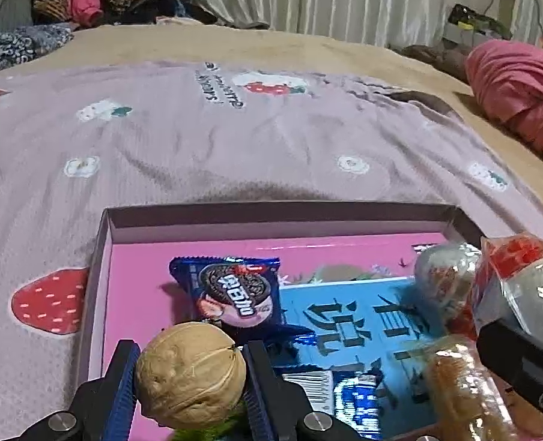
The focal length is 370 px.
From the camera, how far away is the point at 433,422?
0.179 m

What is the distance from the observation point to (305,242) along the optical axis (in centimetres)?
28.3

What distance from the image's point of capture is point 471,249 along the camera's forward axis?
23.1 cm

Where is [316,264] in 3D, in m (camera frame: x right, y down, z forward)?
(0.033, 0.031, 0.266)

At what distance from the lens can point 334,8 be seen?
7.590 ft

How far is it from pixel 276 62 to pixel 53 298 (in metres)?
0.752

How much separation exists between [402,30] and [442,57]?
1.450 meters

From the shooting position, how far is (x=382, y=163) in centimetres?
40.3

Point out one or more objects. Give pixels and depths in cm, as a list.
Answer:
- Oreo packet [230,294]: 20.0 cm
- pink tray [134,228]: 24.6 cm
- walnut [191,375]: 9.2 cm

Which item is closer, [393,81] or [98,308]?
[98,308]

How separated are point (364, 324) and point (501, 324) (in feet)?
0.404

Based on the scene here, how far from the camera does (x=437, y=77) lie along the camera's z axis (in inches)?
44.35

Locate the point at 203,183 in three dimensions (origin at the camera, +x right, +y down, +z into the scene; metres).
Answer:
(-0.057, -0.031, 0.312)

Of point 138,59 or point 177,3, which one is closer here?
point 138,59

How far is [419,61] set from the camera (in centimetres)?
147.6

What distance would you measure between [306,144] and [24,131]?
0.327m

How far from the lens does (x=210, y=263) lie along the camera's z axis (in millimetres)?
221

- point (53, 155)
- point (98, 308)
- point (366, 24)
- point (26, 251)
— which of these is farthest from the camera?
point (366, 24)
